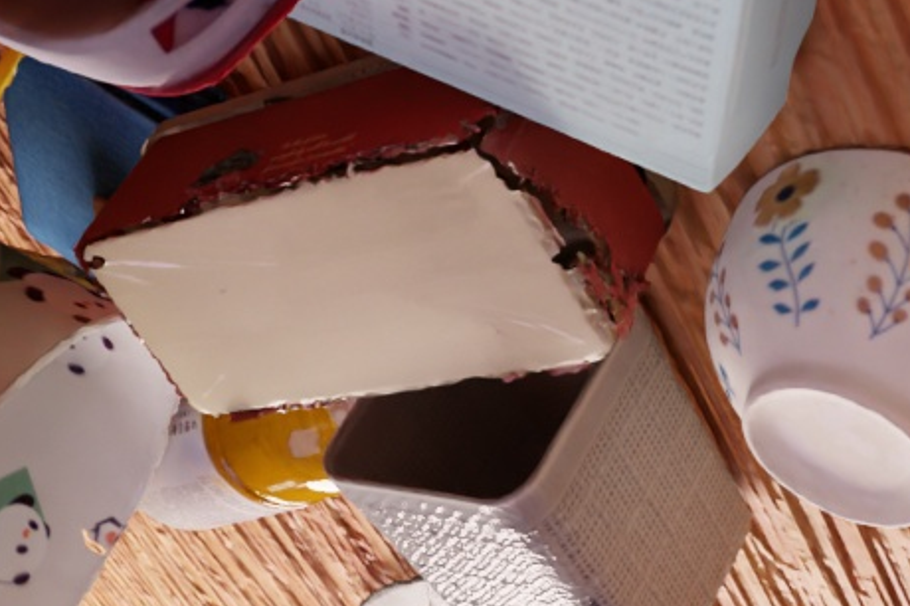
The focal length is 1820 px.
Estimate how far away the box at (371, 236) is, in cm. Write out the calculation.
Opposite edges: (85, 270), (653, 190)
Actual size ≈ 17.2 cm
Apparent size = √((653 - 85)² + (270 - 190)²) = 574 px
Depth = focal length × actual size / apparent size = 1820 × 17.2 / 574 = 54.5 cm
